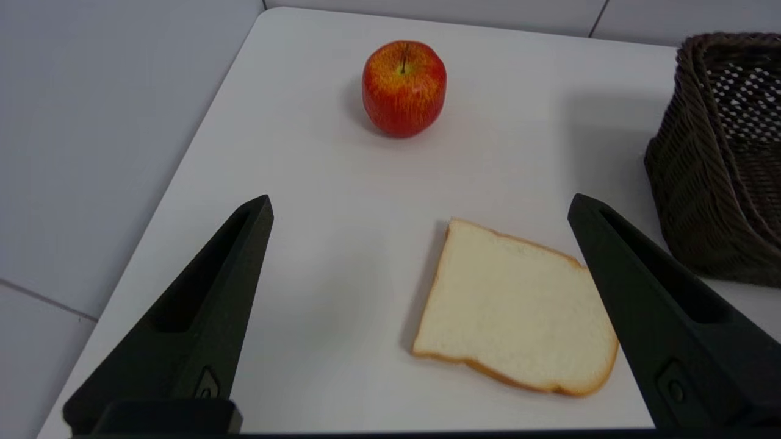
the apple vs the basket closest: the basket
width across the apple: 7 cm
